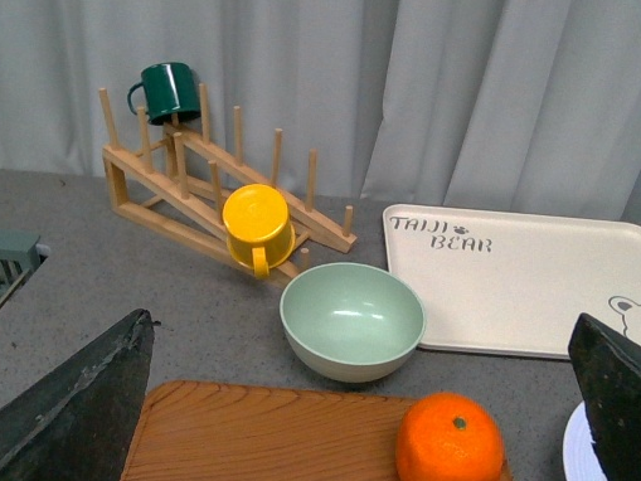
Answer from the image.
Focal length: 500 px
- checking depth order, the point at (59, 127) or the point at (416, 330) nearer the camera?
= point at (416, 330)
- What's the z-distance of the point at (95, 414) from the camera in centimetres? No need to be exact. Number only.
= 8
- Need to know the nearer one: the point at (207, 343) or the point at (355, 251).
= point at (207, 343)
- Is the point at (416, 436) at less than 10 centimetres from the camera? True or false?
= False
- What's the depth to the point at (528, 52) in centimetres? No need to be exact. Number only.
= 62
